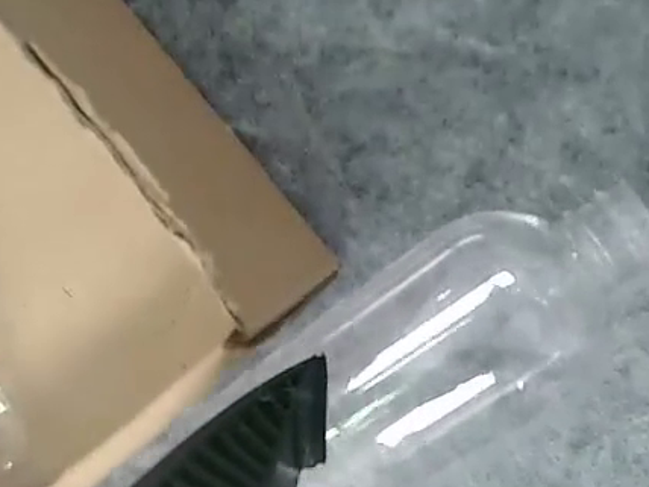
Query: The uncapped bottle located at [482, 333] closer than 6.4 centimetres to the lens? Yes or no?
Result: no
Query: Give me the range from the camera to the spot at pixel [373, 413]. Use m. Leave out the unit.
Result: 0.166
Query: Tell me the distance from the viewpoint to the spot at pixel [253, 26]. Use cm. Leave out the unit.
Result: 15.7
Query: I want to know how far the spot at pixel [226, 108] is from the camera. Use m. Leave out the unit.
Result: 0.162
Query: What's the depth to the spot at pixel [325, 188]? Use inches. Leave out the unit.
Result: 6.3
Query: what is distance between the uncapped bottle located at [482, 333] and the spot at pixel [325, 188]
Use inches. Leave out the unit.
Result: 1.9
